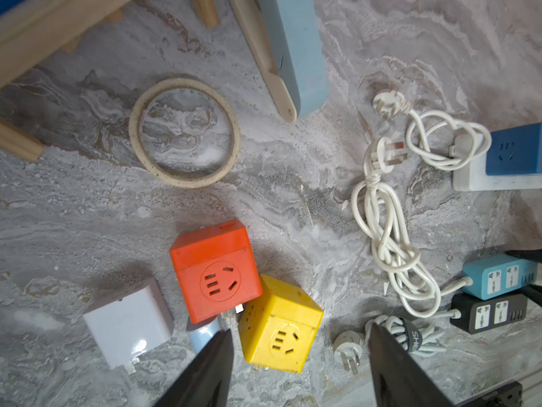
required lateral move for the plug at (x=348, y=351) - Right
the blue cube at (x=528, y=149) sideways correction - 29.2 cm to the right
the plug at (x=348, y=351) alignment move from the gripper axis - 5.7 cm to the right, then 17.8 cm down
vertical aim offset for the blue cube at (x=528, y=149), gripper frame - 2.0 cm up
